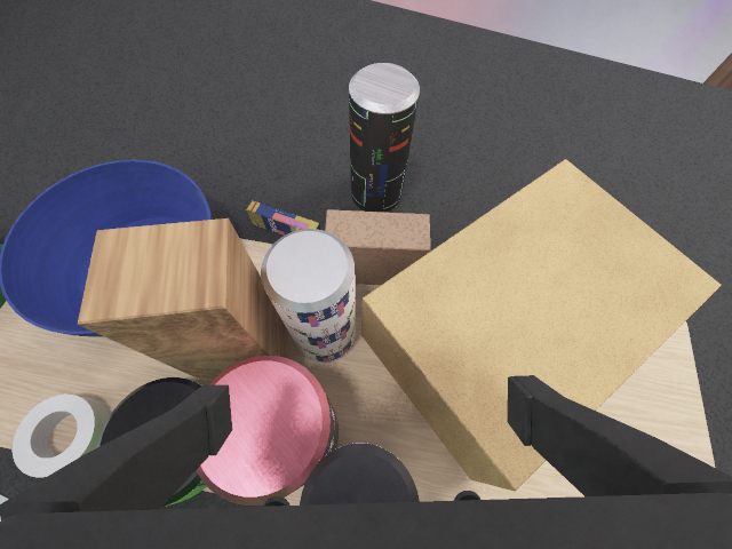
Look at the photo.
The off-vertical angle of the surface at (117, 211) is 22 deg.
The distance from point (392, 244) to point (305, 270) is 10 centimeters.
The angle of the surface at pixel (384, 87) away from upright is 90 deg.
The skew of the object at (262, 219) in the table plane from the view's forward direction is 72 deg.
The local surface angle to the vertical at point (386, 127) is 0 deg.
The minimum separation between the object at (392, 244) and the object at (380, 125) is 4 centimeters.
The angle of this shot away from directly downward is 25 deg.
